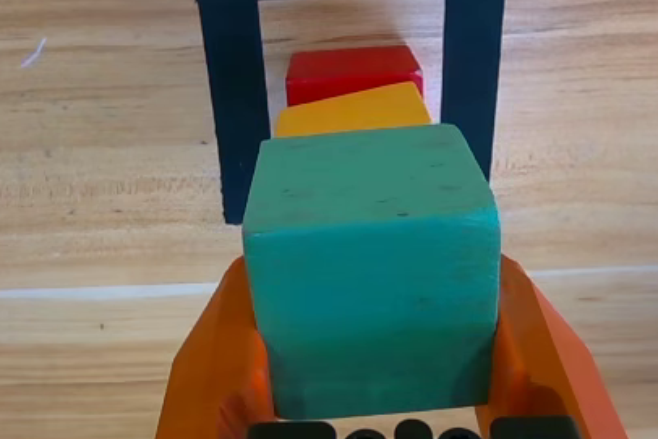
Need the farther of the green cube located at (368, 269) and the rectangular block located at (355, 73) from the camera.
Depth comparison of the green cube located at (368, 269) and the rectangular block located at (355, 73): the farther is the rectangular block.
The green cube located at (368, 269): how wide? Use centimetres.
Measured across, the green cube located at (368, 269) comes to 4.2 centimetres.
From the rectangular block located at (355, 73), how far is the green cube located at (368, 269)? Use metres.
The distance from the rectangular block located at (355, 73) to the green cube located at (368, 269) is 0.100 metres.
